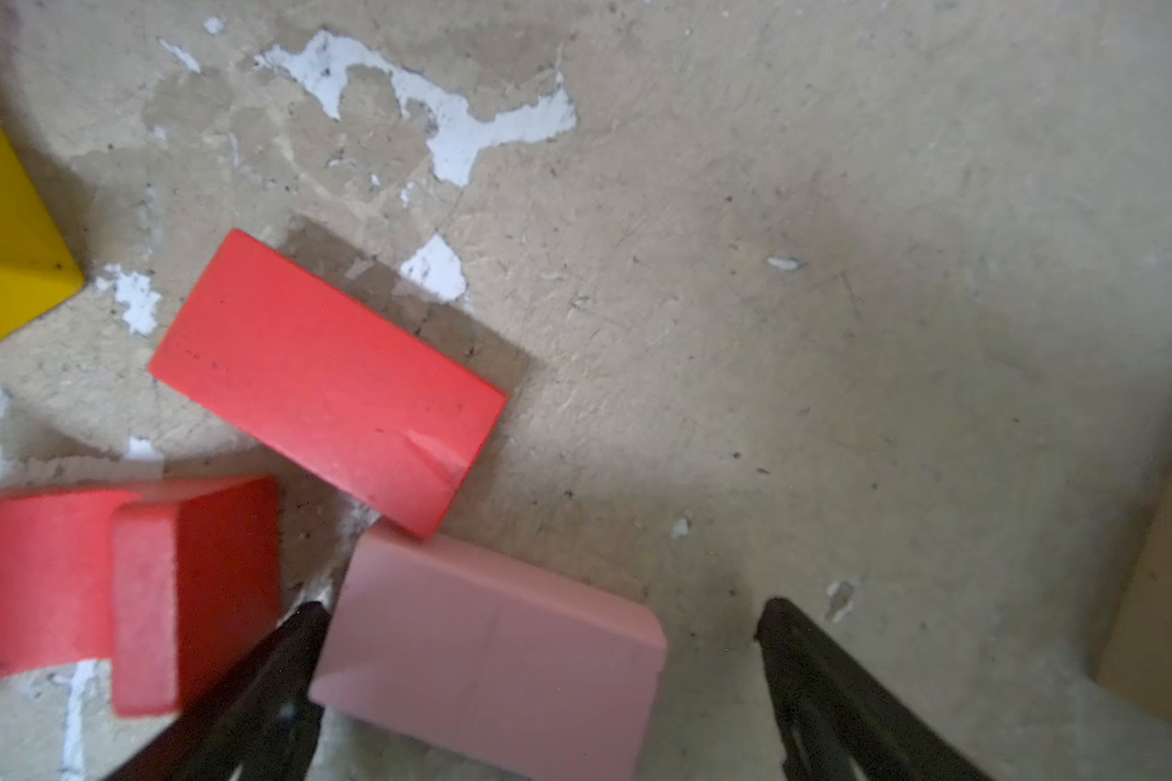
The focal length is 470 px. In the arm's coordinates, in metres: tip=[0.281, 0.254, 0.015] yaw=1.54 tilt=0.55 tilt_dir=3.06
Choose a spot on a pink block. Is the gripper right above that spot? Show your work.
Pink block: at (490, 654)
Where the gripper would land: (537, 630)
Gap right in the picture ≈ -0.009 m
Gap up in the picture ≈ 0.000 m
Picture right, in the arm's axes = (cos(yaw), sin(yaw)) = (cos(1.54), sin(1.54)) = (0.031, 1.000)
Picture up, in the arm's axes = (-sin(yaw), cos(yaw)) = (-1.000, 0.031)
Move = gap right × picture right + gap up × picture up = -0.009 × (0.031, 1.000) + 0.000 × (-1.000, 0.031) = (0.000, -0.009) m
Goal = tip + move = (0.281, 0.254) + (0.000, -0.009) = (0.281, 0.245) m
Length of the move = √(0.000² + (-0.009)²) = 0.009 m
Lined up (within 0.02 m)? 0.009 < 0.02, so yes
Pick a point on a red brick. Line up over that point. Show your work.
Red brick: at (324, 381)
Where the gripper would land: (537, 630)
Gap right in the picture ≈ -0.039 m
Gap up in the picture ≈ 0.047 m
Picture right, in the arm's axes = (cos(yaw), sin(yaw)) = (cos(1.54), sin(1.54)) = (0.031, 1.000)
Picture up, in the arm's axes = (-sin(yaw), cos(yaw)) = (-1.000, 0.031)
Move = gap right × picture right + gap up × picture up = -0.039 × (0.031, 1.000) + 0.047 × (-1.000, 0.031) = (-0.048, -0.038) m
Goal = tip + move = (0.281, 0.254) + (-0.048, -0.038) = (0.233, 0.216) m
Length of the move = √((-0.048)² + (-0.038)²) = 0.061 m
Lined up before the move (within 0.02 m)? 0.061 ≥ 0.02, so no
